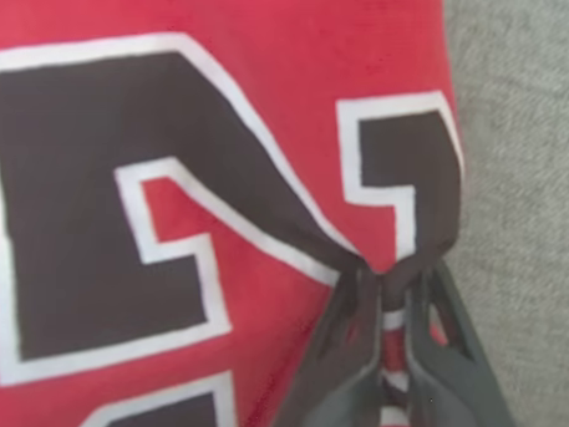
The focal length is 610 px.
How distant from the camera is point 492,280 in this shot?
10.4cm

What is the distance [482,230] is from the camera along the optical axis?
0.345 feet

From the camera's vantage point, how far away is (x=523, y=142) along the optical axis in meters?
0.105

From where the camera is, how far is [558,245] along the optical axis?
0.339 ft
